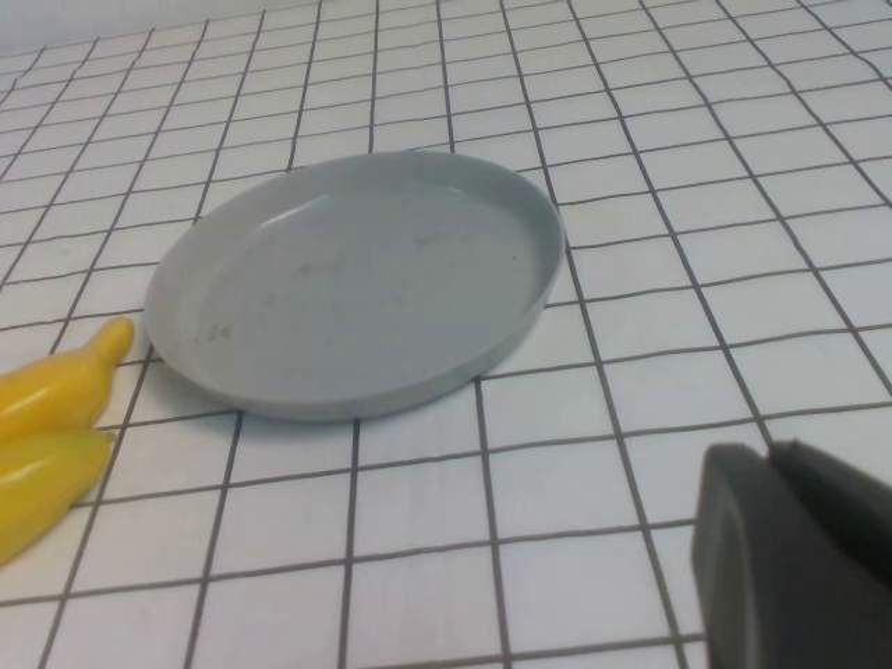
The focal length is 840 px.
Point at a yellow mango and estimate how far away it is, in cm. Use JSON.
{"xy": [60, 390], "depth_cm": 33.0}
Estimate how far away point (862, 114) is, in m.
0.46
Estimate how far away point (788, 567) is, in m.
0.08
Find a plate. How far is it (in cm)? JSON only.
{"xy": [351, 289], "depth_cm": 39.5}
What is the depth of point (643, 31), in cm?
58.7
